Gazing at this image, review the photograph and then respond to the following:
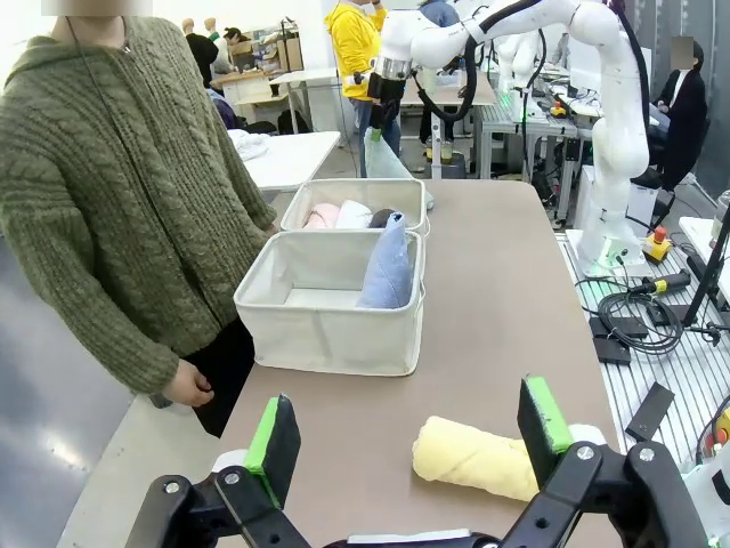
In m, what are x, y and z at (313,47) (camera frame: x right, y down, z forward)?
(-0.518, -2.393, 3.796)

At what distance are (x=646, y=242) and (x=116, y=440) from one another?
2189 mm

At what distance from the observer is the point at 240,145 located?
163.3cm

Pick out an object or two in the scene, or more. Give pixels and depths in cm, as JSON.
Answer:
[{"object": "yellow roll", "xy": [473, 456], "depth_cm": 44.8}, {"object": "blue cone", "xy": [388, 265], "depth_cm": 66.2}]

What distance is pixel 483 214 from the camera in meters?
1.035

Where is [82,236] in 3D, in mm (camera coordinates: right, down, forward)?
(-379, -58, 469)

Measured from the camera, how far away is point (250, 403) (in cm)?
62.9

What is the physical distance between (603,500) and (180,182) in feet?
2.142

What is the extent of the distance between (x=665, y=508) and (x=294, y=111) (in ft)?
14.604

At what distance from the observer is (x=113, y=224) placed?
0.515 metres

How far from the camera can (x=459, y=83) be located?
2498mm

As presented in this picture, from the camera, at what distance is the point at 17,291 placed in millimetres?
2615

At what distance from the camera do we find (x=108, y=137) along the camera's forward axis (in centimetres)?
47.0

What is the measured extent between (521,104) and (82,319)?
2.627 meters

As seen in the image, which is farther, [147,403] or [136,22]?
[147,403]

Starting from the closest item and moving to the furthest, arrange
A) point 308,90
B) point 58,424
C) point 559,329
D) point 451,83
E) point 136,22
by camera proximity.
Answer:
point 136,22 < point 559,329 < point 58,424 < point 451,83 < point 308,90

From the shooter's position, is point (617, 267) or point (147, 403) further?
point (147, 403)

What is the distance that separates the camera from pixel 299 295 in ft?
2.713
